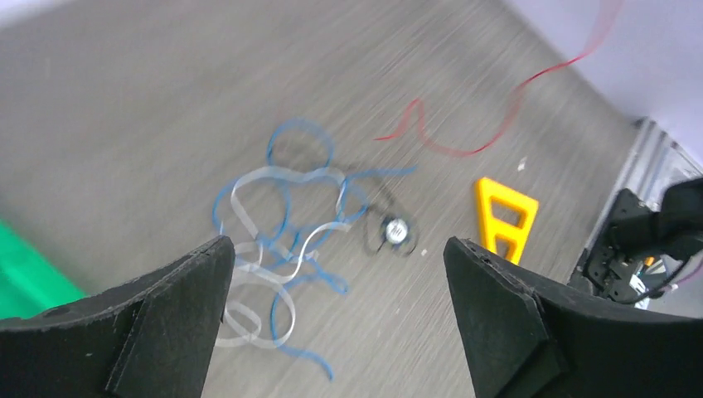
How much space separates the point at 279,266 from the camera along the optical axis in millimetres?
390

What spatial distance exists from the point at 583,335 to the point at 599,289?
56.0 centimetres

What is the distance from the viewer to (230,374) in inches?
13.46

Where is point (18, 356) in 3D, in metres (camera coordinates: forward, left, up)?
(0.050, 0.046, -0.022)

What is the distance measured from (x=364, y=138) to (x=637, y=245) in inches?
16.76

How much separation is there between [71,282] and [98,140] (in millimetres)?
147

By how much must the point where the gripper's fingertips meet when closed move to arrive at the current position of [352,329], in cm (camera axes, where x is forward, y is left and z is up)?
(24.2, -0.5, -12.4)

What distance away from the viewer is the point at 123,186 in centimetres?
36.7

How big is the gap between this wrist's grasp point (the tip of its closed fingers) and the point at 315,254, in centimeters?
26.3

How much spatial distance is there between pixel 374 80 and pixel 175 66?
0.855 ft

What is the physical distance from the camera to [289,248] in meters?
0.399

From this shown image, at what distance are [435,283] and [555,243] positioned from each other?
21.4 cm

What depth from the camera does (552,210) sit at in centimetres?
54.2

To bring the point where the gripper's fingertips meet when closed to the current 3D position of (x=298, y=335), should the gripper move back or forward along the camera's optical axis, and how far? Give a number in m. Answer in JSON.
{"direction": "forward", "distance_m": 0.223}

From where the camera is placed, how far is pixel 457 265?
0.134 m

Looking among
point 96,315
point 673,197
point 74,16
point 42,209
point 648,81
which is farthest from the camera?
point 648,81

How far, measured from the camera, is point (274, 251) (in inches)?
15.48

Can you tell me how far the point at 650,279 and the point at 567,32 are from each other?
46.8 centimetres

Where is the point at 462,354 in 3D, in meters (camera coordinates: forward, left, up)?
(0.421, -0.131, -0.183)

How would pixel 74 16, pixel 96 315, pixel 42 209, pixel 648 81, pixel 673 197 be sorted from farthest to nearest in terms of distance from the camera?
pixel 648 81
pixel 673 197
pixel 74 16
pixel 42 209
pixel 96 315

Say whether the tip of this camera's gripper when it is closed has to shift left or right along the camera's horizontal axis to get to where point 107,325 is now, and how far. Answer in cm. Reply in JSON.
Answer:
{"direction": "left", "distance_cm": 4.3}

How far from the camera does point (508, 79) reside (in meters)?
0.609

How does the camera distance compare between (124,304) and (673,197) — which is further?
(673,197)

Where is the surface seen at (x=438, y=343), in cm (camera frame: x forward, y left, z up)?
(41.7, -10.2, -16.8)

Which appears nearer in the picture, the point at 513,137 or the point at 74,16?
the point at 74,16

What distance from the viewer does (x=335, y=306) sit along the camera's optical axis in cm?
39.4
